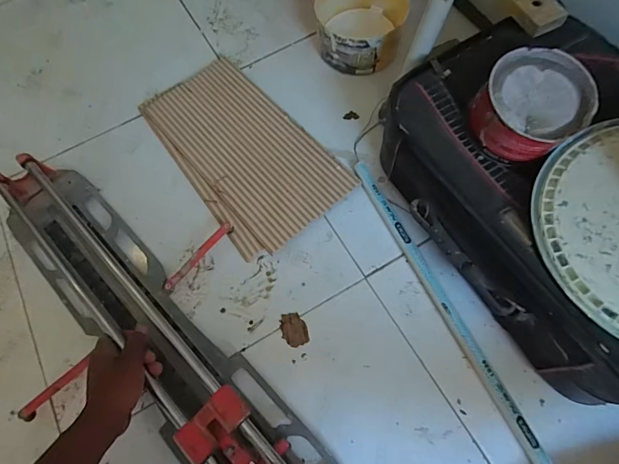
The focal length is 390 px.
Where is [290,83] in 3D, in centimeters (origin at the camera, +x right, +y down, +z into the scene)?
(-3.9, -29.9, 78.7)

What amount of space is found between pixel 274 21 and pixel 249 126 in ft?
0.97

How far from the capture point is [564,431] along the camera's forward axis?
55.4cm

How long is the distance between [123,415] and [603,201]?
0.62m

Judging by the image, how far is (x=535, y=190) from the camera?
0.50m

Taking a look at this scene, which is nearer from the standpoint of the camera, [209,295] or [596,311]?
[596,311]

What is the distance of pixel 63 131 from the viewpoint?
2.482ft

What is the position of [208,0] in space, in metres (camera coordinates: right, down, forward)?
(-0.231, -0.528, 0.879)

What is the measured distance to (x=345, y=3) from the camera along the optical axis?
0.80 meters

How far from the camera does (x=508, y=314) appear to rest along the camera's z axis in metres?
0.53

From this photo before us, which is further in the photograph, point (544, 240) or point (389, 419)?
point (389, 419)

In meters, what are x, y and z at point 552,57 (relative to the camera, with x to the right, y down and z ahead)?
(0.308, -0.222, 0.505)

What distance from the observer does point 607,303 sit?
17.39 inches

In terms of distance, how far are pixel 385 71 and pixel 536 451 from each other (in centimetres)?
66.0

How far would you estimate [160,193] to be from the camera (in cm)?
69.7

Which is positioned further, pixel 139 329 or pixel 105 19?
pixel 105 19

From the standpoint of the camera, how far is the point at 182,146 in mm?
717

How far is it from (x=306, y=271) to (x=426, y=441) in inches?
11.35

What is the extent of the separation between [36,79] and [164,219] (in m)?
0.45

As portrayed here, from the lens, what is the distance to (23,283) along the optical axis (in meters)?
0.64

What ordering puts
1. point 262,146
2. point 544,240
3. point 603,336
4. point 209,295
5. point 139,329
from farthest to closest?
point 262,146 > point 209,295 > point 139,329 > point 544,240 > point 603,336

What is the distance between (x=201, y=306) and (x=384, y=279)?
0.29 metres

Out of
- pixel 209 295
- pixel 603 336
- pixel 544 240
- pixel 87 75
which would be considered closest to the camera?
pixel 603 336
